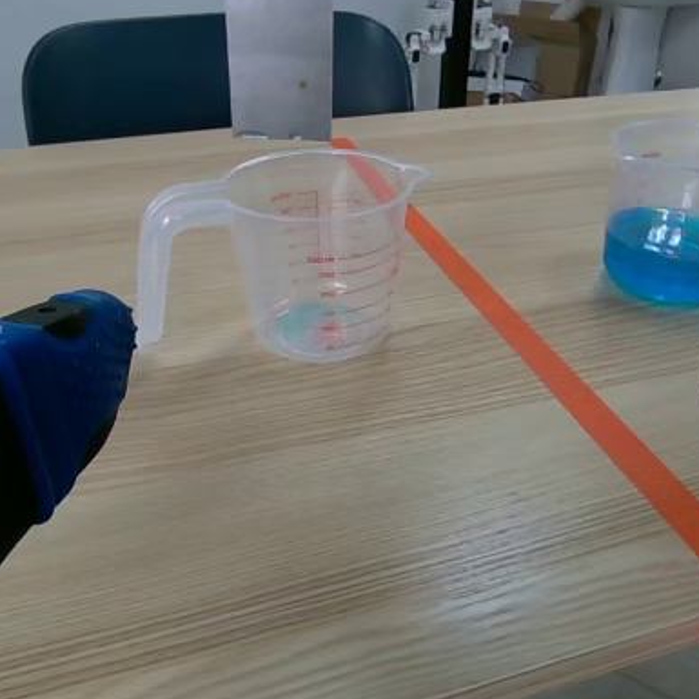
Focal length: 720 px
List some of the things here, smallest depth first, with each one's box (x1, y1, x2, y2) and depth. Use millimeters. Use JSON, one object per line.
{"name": "clear plastic measuring cup", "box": [138, 149, 428, 363], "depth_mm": 320}
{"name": "dark blue chair", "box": [22, 13, 414, 145], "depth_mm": 778}
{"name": "cardboard box", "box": [497, 0, 601, 100], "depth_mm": 2545}

